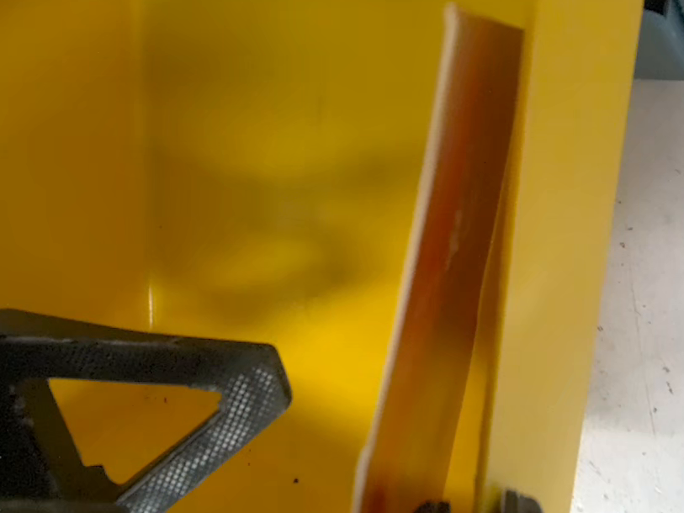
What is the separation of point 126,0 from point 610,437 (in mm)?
225

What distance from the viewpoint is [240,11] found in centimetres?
18.2

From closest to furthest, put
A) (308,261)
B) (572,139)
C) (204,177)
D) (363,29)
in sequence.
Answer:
(572,139) < (363,29) < (308,261) < (204,177)

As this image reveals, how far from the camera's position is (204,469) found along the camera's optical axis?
155 mm

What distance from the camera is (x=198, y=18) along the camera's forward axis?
7.74 inches

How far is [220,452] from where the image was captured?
0.153 meters

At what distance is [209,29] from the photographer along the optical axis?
19.4 cm

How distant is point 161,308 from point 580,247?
0.192 m

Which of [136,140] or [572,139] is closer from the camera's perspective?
[572,139]

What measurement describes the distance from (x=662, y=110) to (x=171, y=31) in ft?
0.562

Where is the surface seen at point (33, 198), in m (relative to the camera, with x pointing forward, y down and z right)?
(0.223, -0.020, -0.102)

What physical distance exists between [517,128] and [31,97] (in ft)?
0.636

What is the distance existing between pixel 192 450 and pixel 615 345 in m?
0.135

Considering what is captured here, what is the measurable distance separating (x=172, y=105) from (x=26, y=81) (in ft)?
0.143

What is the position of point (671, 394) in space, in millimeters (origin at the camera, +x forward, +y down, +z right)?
(174, 44, 111)

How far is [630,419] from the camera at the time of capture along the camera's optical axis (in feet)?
0.602

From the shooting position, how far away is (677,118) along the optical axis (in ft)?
0.553

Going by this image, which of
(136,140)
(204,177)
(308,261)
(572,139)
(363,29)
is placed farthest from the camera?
(136,140)

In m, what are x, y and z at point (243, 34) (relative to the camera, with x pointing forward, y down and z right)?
(0.184, -0.065, -0.029)

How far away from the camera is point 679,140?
0.169 meters

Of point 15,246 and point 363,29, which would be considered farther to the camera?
point 15,246

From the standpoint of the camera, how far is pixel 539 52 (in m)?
0.067
